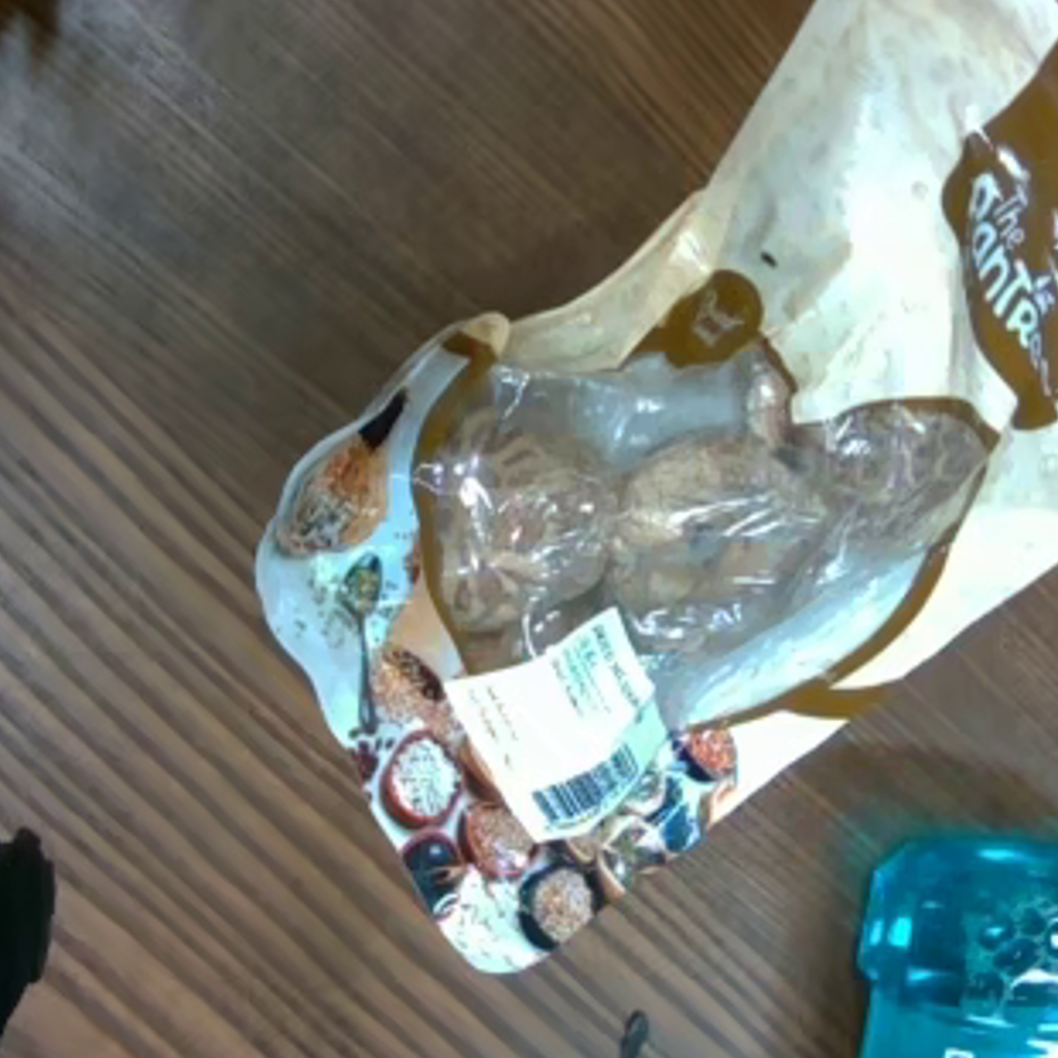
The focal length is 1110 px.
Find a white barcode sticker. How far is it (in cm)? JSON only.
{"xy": [558, 718], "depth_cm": 22.2}
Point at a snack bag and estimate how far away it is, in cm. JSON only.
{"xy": [694, 489], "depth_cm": 21.7}
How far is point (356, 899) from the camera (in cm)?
24.5
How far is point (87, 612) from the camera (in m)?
0.229
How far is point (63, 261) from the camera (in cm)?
22.3
